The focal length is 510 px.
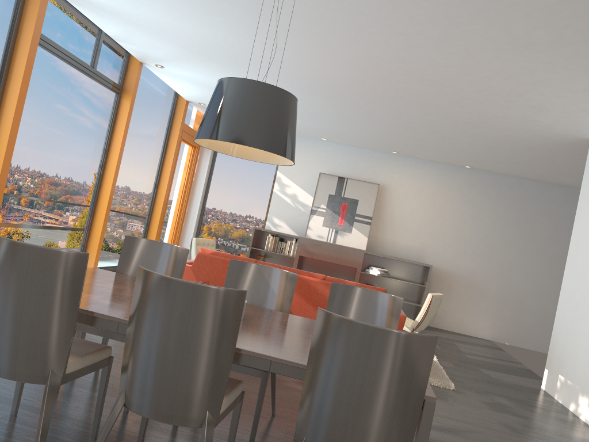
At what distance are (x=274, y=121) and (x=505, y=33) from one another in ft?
8.30

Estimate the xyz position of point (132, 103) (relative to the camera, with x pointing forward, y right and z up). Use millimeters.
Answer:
(7332, -2328, 1627)

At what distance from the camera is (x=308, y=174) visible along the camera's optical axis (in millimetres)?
10320

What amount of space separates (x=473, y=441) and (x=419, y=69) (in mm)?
3522

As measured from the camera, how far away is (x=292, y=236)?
960 centimetres

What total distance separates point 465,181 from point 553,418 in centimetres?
571

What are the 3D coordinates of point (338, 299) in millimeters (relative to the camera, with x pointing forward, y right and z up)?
(3379, 292, -550)

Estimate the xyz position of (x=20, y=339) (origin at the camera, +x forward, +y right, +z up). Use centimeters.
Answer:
(210, -113, -51)

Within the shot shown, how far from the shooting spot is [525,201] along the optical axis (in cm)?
975

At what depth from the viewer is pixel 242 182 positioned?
34.7 ft

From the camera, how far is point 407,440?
1953mm

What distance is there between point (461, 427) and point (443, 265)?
610 centimetres

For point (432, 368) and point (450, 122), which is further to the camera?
point (450, 122)

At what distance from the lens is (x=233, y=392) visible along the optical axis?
230 cm

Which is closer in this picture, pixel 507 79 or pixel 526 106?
pixel 507 79

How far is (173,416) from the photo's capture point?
2.03 m

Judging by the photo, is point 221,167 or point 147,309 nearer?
point 147,309

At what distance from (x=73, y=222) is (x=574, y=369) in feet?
20.7

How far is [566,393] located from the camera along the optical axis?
18.3 feet

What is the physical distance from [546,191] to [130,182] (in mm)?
7592

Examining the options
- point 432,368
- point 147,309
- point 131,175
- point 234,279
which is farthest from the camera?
point 131,175

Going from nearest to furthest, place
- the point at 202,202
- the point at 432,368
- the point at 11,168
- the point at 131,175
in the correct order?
the point at 11,168 < the point at 432,368 < the point at 131,175 < the point at 202,202

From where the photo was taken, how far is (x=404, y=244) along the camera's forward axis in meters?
10.00
